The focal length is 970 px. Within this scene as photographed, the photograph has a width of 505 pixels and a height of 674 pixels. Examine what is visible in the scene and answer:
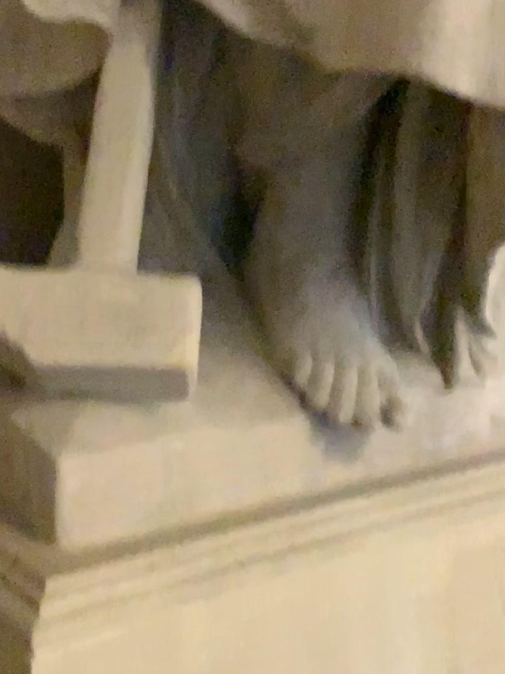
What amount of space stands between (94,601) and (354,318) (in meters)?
0.61

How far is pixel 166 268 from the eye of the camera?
1.61 meters

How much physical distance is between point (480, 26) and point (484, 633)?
103 centimetres

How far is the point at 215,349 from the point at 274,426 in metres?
0.17

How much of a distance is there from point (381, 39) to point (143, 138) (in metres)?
0.44

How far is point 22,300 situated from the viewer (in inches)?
49.5

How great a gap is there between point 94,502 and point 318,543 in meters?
0.34

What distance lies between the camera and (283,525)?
54.3 inches

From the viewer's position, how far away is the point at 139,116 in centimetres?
142

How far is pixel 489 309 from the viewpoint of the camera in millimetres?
1927

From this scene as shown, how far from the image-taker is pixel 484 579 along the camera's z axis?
1635 millimetres

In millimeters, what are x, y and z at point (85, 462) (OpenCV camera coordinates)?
(-216, 162, 1243)

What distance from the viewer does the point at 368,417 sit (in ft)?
4.72

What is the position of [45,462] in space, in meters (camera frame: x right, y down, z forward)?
(-0.27, 0.16, 1.25)

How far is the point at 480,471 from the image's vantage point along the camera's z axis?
64.9 inches

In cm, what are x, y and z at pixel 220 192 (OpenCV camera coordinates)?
(-6, -25, 170)

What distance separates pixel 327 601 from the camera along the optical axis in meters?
1.41
